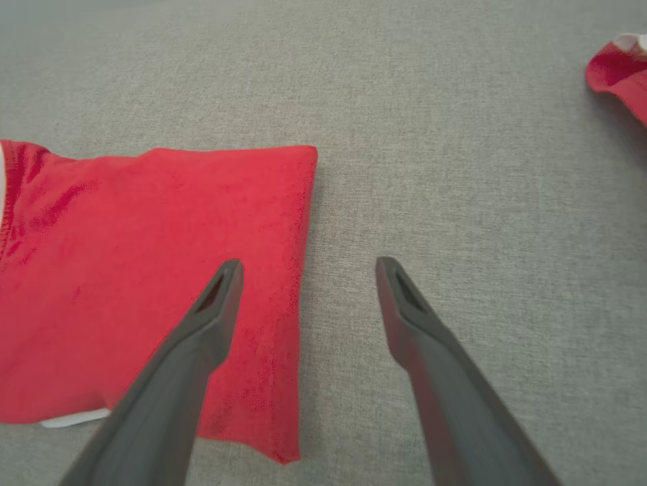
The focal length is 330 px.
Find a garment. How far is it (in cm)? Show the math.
Location: (134, 269)
Edge pixels: (96, 412), (112, 156)
Size in pixels = sqrt((112 - 96)^2 + (412 - 156)^2) = 256 px
True size ≈ 14.4 cm
Depth = focal length * true size / size in pixels = 330 * 14.4 / 256 = 18.6 cm
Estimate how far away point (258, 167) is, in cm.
18.1
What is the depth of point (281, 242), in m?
0.160
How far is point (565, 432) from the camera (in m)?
0.131
